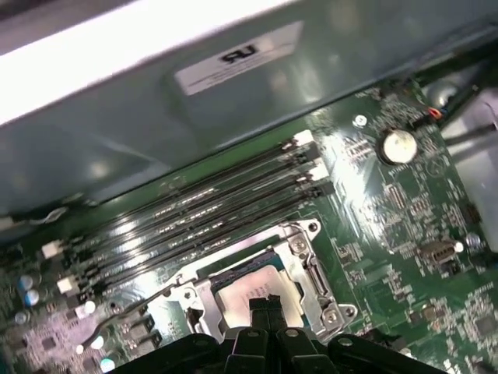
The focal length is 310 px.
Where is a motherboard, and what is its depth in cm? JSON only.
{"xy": [341, 213], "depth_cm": 18.5}
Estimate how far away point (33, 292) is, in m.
0.17
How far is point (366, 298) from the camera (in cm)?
18.5
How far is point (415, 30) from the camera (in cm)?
11.9
